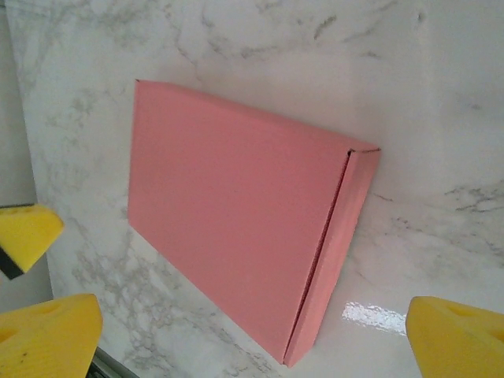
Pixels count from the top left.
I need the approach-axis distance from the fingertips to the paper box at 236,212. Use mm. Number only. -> 95
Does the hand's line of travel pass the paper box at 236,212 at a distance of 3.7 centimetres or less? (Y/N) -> Y
